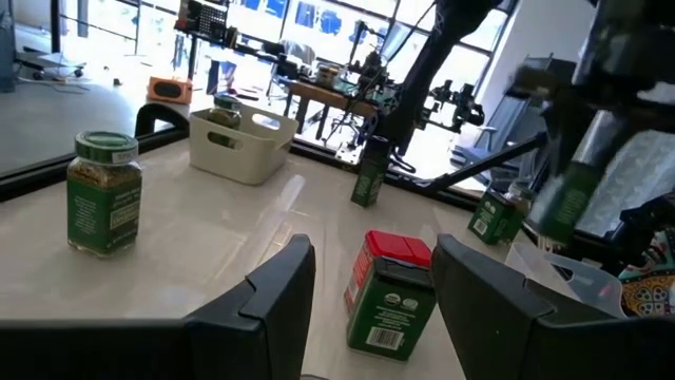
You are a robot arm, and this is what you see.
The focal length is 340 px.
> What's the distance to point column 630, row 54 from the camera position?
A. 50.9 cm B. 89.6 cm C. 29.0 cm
C
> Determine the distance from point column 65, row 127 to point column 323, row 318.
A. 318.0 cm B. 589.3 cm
A
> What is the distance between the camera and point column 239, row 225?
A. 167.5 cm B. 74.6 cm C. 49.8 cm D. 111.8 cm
C
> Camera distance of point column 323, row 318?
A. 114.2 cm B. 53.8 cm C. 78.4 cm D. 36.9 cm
D
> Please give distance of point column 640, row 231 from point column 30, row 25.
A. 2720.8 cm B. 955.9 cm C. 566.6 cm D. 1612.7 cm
C
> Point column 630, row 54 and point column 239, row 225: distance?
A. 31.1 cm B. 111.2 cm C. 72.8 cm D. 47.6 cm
D
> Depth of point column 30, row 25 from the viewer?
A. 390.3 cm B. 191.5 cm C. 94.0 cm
A
